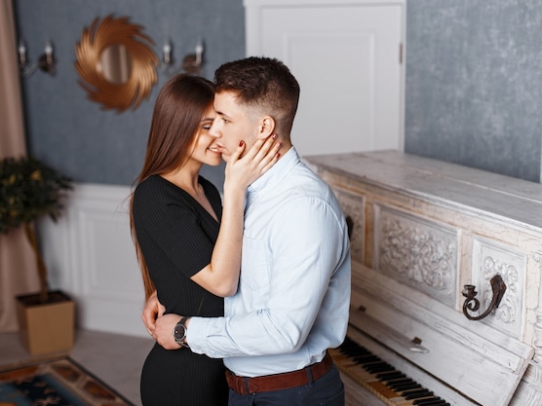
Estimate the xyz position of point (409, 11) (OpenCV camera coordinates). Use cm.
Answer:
(64, -88, 354)

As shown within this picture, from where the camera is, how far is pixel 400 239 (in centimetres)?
266

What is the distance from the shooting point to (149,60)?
474cm

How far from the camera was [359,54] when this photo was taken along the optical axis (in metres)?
4.22

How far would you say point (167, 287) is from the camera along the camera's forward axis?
2.17 metres

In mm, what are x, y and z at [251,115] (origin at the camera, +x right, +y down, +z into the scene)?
(-46, -203, 1794)

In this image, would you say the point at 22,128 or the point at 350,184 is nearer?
the point at 350,184

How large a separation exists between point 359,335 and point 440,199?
699mm

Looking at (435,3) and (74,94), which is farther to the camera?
(74,94)

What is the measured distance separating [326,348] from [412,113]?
1.80 m

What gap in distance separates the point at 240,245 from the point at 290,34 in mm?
2642

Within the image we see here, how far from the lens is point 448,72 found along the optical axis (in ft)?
10.6

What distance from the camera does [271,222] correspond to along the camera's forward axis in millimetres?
1792

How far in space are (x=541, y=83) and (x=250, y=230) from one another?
147 cm

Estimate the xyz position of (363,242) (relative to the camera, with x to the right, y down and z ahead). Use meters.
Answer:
(0.35, 0.15, 2.90)

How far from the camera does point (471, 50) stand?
309 centimetres

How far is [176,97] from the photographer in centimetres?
223

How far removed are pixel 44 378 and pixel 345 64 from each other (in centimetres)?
246

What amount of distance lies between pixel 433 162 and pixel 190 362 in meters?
1.39

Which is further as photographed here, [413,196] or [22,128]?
[22,128]

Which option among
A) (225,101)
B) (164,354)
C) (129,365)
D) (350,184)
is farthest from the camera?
(129,365)

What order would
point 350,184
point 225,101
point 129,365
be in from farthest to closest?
1. point 129,365
2. point 350,184
3. point 225,101

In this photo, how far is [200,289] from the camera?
2.17 metres
